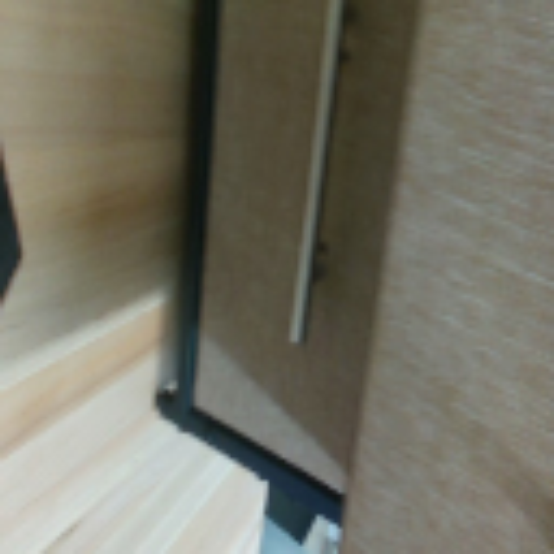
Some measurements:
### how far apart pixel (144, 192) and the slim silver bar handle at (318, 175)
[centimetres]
About 14.0 centimetres, straight-line.

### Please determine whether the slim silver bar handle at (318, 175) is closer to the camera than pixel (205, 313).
Yes.

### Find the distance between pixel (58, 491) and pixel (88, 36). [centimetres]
About 24.3 centimetres, straight-line.

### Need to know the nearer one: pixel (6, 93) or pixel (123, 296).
Going with pixel (6, 93).

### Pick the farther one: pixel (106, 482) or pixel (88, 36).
Pixel (106, 482) is farther.

